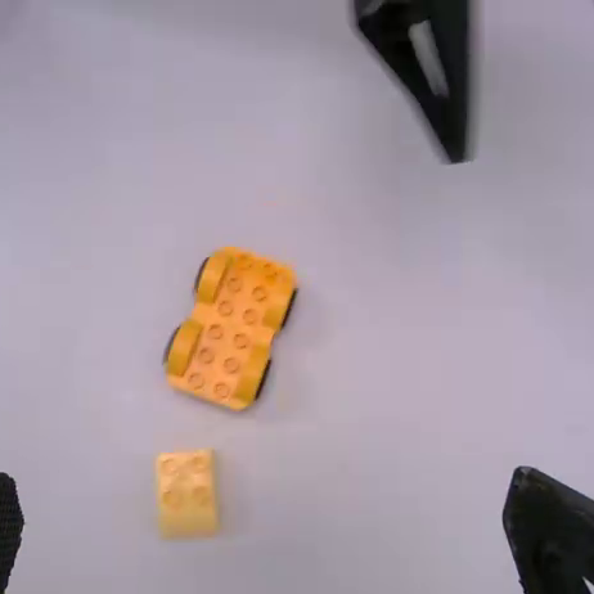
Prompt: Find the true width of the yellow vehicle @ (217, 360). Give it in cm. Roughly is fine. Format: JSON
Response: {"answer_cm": 5}

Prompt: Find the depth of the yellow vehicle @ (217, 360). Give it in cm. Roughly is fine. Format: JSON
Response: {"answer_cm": 29}

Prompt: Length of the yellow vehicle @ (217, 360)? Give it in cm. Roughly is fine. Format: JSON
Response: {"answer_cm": 9}

